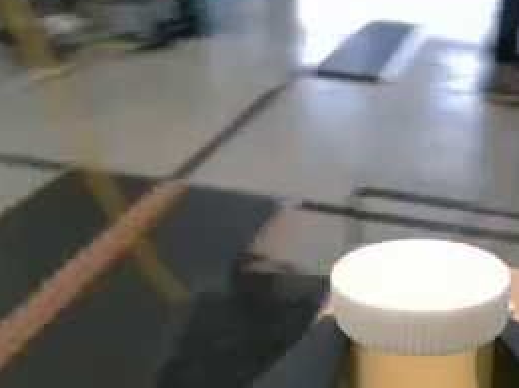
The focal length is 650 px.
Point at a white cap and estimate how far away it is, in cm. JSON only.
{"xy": [419, 288], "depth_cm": 9.1}
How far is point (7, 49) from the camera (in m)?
3.888
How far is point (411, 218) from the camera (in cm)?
243.6
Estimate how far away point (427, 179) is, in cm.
268.7
